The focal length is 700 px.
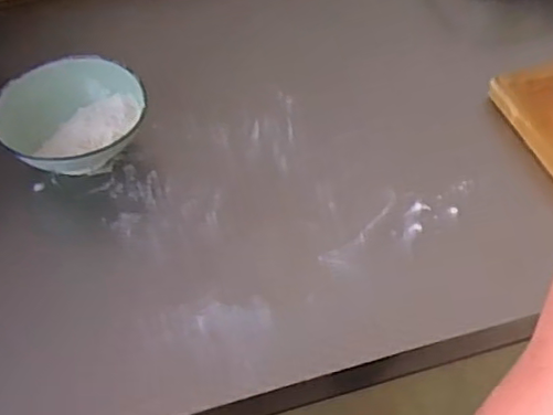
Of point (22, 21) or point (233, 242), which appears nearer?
point (233, 242)

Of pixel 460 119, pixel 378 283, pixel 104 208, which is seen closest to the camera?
pixel 378 283

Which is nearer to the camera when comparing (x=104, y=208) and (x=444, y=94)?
(x=104, y=208)

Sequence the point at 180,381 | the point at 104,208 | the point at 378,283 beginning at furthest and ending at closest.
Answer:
the point at 104,208 > the point at 378,283 > the point at 180,381

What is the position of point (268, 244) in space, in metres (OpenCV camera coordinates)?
(-0.008, 0.037, 0.691)

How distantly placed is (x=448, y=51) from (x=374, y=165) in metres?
0.274

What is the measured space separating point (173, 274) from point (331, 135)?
9.57 inches

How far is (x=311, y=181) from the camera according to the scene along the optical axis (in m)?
0.748

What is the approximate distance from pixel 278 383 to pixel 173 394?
0.291ft

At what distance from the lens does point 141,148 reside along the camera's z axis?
779 mm

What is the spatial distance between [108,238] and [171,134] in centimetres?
14.8

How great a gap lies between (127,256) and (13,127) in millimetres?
189

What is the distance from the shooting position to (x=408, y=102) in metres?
0.838

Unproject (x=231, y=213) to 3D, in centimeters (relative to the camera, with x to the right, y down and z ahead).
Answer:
(-4.7, 0.6, 71.9)

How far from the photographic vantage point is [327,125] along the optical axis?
31.35 inches

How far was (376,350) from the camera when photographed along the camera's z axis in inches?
24.11

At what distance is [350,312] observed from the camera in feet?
2.082

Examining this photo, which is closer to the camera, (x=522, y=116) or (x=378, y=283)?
(x=378, y=283)

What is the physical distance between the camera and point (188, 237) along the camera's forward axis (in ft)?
2.310

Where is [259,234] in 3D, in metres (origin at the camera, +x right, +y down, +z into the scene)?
(-0.017, 0.027, 0.700)

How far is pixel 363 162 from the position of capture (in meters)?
0.759

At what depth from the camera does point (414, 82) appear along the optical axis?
0.873m

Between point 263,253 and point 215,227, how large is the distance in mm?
60
